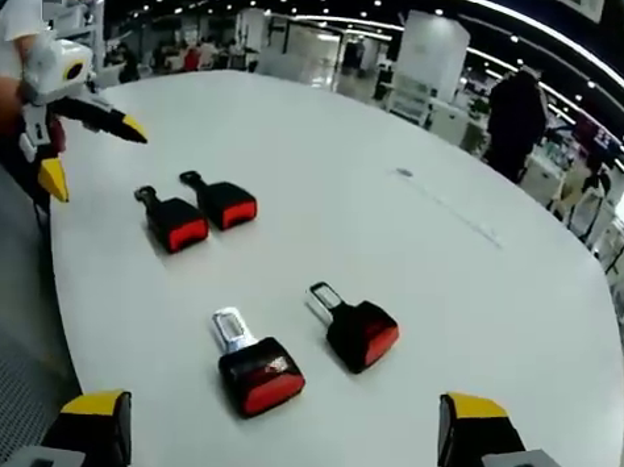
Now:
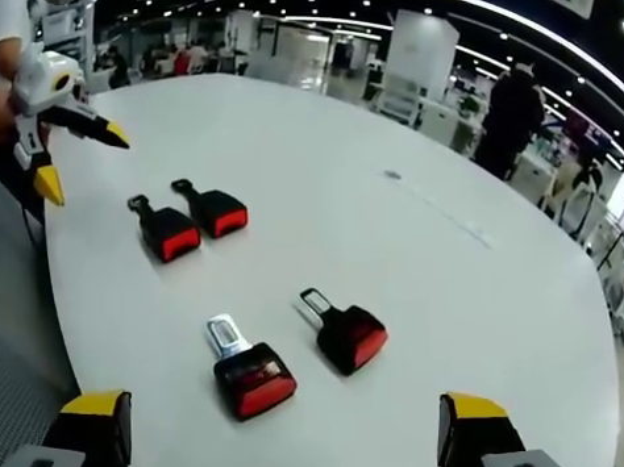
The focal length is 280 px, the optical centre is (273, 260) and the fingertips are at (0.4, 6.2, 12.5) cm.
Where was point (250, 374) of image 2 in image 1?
[257, 369]
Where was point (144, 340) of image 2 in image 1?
[147, 332]
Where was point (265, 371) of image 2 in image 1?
[272, 367]
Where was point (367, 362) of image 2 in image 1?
[378, 360]
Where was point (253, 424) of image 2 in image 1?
[258, 421]
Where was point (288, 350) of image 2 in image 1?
[297, 346]
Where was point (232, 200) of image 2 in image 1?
[241, 192]
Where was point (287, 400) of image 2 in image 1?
[295, 397]
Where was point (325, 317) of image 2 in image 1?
[336, 312]
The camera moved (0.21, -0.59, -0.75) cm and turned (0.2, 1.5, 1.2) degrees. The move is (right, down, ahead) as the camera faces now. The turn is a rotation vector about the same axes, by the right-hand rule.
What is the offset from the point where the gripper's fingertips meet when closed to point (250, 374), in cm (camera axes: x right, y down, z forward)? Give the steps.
Same point in image 1: (257, 369)
Lens distortion: small
Without the rotation = (257, 369) rotated by (-0.2, -1.5, -1.2) degrees = (252, 371)
Parallax in y = 371 − 374 = -3 px, too small to triangulate
Depth ≈ 19.1 cm
Right of the camera ≈ -1.7 cm
Down from the camera ≈ 8.3 cm
Offset = (right, down, depth) − fingertips = (-1.7, 8.3, 19.1) − (0.4, 6.2, 12.5) = (-2.1, 2.1, 6.6) cm
If I closed now, would that point be between the fingertips? no
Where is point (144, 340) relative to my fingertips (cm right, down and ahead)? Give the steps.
Same point in image 1: (147, 332)
Lens distortion: too large to triangulate
Depth ≈ 22.4 cm
Right of the camera ≈ -11.6 cm
Down from the camera ≈ 7.1 cm
Offset = (right, down, depth) − fingertips = (-11.6, 7.1, 22.4) − (0.4, 6.2, 12.5) = (-12.0, 0.9, 9.9) cm
If I closed now, would that point be between the fingertips? no
